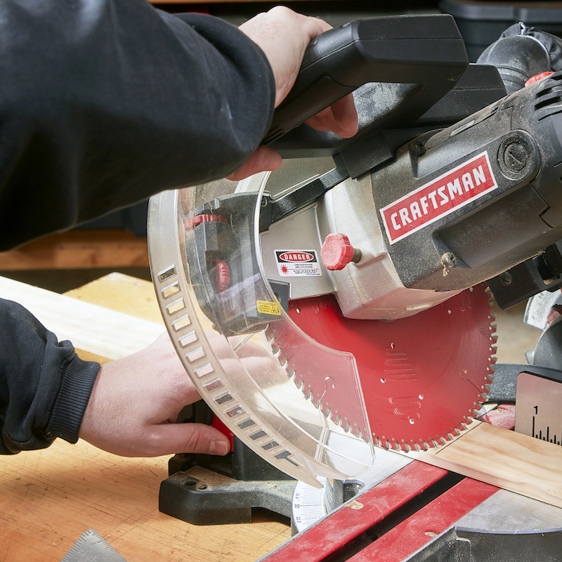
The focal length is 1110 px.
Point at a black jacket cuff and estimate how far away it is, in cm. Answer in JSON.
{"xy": [72, 398], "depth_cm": 106.8}
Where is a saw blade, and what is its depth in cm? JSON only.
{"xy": [404, 368], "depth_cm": 101.8}
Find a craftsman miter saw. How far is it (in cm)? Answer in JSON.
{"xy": [431, 247], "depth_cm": 89.7}
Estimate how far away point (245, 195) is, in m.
0.929
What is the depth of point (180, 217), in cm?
88.5
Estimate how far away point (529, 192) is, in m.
0.849
